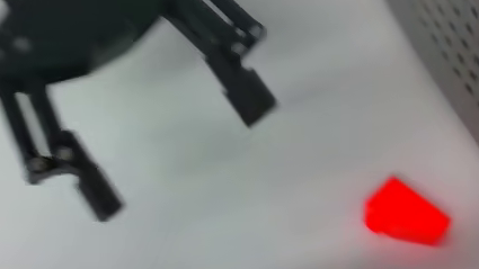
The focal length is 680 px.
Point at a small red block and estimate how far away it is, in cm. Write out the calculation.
Position in the image: (401, 215)
Endpoints: (392, 237), (421, 196)
Apparent size = √((421 − 392)² + (237 − 196)²) = 50 px
Physical size ≈ 2.1 cm
Depth = focal length × physical size ÷ apparent size = 680 × 2.1 ÷ 50 = 28.6 cm
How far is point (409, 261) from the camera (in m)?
0.298
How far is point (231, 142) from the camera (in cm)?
35.0
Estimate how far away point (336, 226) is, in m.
0.314
